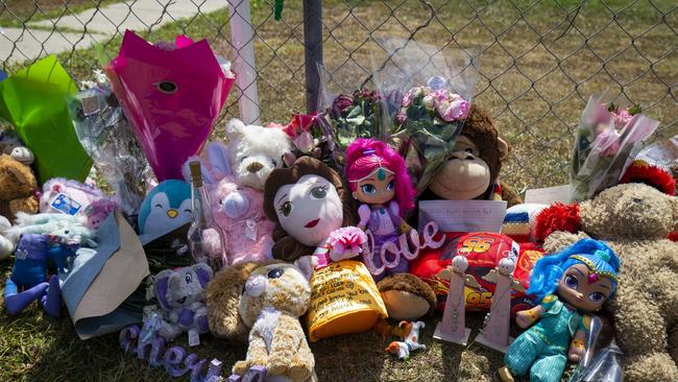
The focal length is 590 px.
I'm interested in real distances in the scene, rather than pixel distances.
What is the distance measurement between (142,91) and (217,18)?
4766mm

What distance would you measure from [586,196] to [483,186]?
0.41m

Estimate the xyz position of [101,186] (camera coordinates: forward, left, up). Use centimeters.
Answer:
(285, 115, 2)

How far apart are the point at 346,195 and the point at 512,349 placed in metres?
0.76

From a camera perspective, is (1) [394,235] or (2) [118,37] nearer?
(1) [394,235]

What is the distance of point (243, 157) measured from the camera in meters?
2.26

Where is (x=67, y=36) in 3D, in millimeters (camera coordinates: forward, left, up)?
(5977, 2751, 1568)

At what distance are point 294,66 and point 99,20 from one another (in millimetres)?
3131

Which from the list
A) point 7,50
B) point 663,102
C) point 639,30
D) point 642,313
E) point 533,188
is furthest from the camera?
point 639,30

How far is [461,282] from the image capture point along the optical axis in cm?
181

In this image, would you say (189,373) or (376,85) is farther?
(376,85)

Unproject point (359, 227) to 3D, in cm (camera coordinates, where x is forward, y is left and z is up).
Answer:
(207, -7, -13)

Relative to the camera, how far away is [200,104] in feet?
7.46

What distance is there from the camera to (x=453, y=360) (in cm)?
184

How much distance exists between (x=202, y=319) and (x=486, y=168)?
1.13 m

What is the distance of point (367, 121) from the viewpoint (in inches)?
86.7

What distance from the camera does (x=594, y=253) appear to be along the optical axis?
6.00 ft

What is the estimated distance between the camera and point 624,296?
1792mm

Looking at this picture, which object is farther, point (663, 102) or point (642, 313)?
point (663, 102)

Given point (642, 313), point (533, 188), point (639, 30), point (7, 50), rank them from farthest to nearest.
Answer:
point (639, 30), point (7, 50), point (533, 188), point (642, 313)

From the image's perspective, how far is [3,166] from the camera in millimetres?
2352

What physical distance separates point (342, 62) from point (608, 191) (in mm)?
1107

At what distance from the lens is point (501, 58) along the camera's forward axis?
5.49 m
